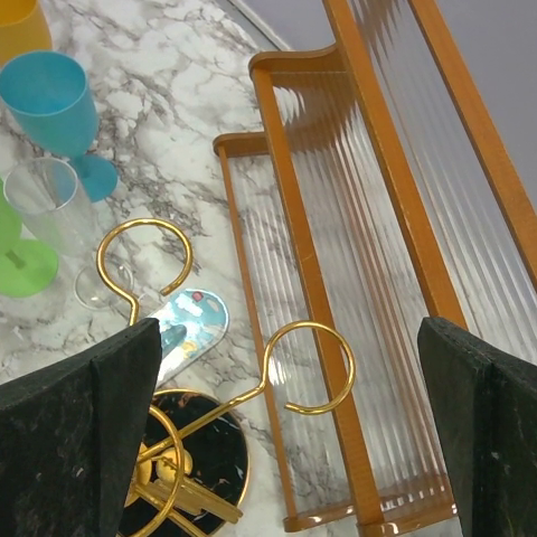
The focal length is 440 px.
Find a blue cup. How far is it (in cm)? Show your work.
Position in the image: (44, 88)
Edges: (21, 55), (116, 185)
Size in the image = sqrt((116 - 21)**2 + (185 - 55)**2) = 161 px
Actual size ~ 18.1 cm
Distance from the camera = focal length * actual size / size in the image = 440 * 18.1 / 161 = 49.5 cm
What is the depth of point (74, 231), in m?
0.383
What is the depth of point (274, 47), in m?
0.751
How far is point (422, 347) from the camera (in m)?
0.146
